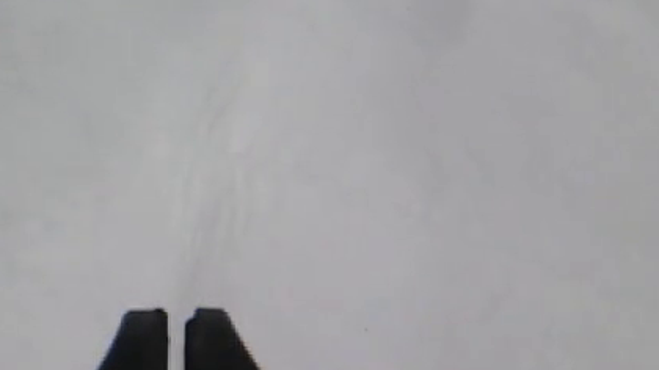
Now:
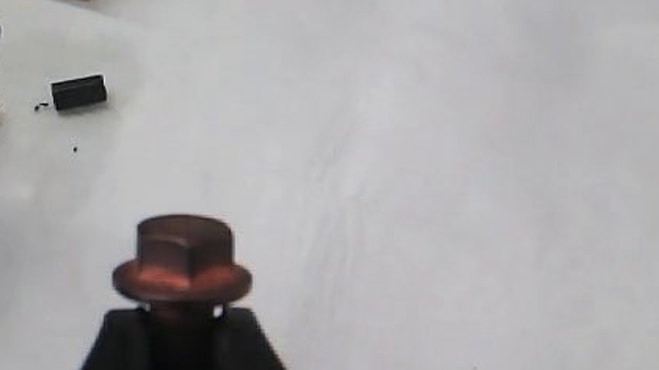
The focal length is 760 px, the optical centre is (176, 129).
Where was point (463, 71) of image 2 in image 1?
[351, 25]
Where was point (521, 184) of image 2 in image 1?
[407, 139]
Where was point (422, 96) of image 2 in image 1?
[311, 49]
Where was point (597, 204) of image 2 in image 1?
[478, 160]
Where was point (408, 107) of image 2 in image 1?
[297, 60]
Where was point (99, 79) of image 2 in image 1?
out of view
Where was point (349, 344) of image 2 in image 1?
[235, 307]
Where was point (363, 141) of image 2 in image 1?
[251, 95]
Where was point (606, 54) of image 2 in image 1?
[486, 11]
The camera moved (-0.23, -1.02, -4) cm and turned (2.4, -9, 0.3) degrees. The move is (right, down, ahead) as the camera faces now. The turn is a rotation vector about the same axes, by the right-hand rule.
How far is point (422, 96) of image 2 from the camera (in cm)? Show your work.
Match in image 1: (311, 49)
Lens distortion: small
With the camera's turn undone = (311, 49) rotated by (-2.4, 9, -0.3) degrees = (438, 77)
Disparity in y = 77 - 96 = -19 px
Pixels from centre = 77 - 129 = -52 px
Depth = (focal length × move down - pixels from centre × move ahead) / disparity = (760 × (-1.02) - (-52) × (-4)) / (-19) = (-775.2 - 208) / (-19) = -983.2 / (-19) = 51.7 cm
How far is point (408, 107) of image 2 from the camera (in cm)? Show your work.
Match in image 1: (297, 60)
Lens distortion: small
With the camera's turn undone = (297, 60) rotated by (-2.4, 9, -0.3) degrees = (423, 89)
Disparity in y = 89 - 107 = -18 px
Pixels from centre = 89 - 129 = -40 px
Depth = (focal length × move down - pixels from centre × move ahead) / disparity = (760 × (-1.02) - (-40) × (-4)) / (-18) = (-775.2 - 160) / (-18) = -935.2 / (-18) = 52.0 cm
